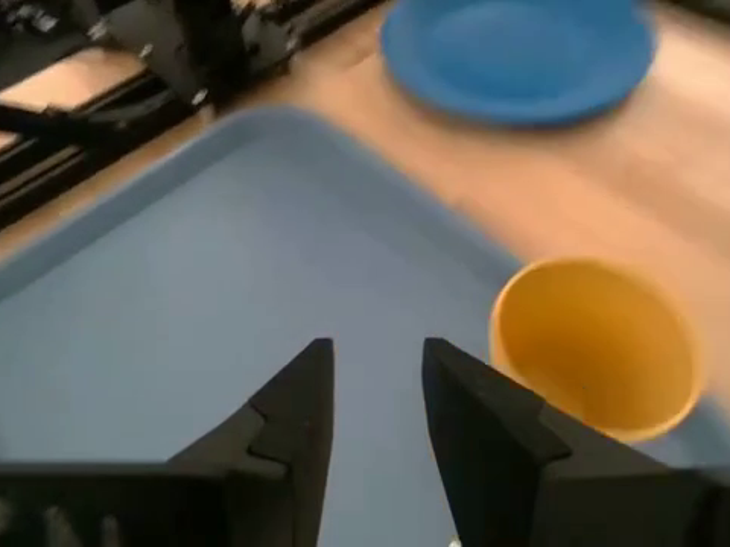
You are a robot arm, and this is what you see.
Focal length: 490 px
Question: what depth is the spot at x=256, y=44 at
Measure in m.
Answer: 0.457

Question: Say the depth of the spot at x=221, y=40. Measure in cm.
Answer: 43.1

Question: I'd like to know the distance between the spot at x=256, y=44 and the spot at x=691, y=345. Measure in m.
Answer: 0.422

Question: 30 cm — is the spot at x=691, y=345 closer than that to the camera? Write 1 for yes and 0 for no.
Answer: 1

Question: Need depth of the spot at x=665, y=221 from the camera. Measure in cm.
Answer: 36.3

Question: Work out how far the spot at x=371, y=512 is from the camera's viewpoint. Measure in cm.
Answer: 27.1

